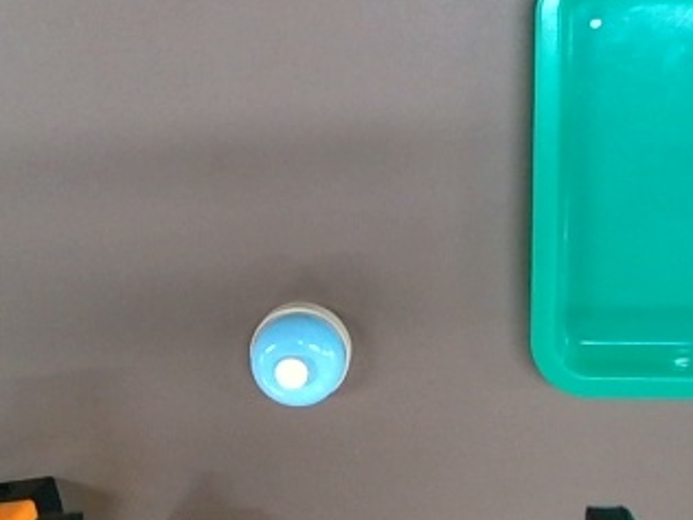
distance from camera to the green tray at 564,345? 0.514 meters
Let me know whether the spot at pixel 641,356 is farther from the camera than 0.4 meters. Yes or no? yes
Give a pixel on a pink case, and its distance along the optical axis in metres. I can't answer that: there isn't a pink case in the photo.
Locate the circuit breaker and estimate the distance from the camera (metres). I don't see any circuit breaker in this image.
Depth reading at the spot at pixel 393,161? 0.521 meters
